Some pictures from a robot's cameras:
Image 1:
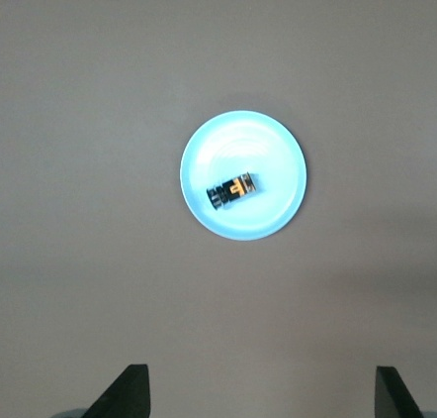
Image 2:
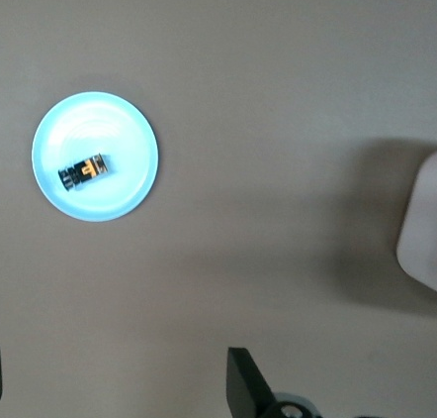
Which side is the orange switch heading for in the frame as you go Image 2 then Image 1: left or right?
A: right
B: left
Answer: A
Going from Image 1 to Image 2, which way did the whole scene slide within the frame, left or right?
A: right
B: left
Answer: B
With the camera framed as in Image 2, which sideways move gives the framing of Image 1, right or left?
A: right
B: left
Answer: B
